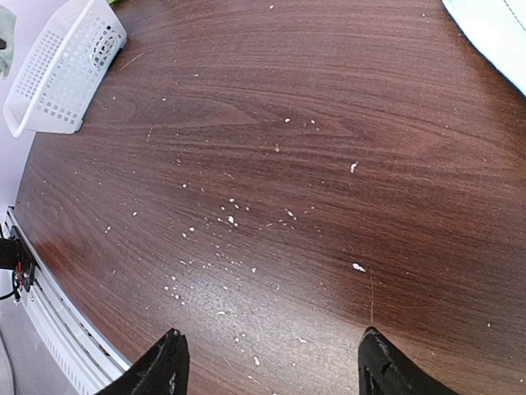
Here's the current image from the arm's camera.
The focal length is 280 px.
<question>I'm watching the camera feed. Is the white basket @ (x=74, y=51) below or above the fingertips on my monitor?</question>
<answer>above</answer>
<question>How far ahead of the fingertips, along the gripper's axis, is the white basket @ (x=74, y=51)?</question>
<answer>~28.6 cm</answer>
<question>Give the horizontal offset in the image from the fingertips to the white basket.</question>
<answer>left: 27.6 cm</answer>
